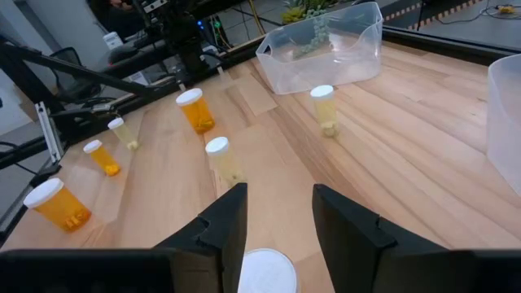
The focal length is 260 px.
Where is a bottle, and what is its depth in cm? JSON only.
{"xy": [322, 93], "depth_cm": 29.9}
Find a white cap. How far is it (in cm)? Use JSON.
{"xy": [42, 194], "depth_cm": 32.8}
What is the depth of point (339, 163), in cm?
29.1
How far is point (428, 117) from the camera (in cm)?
30.1
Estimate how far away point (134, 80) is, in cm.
104.2
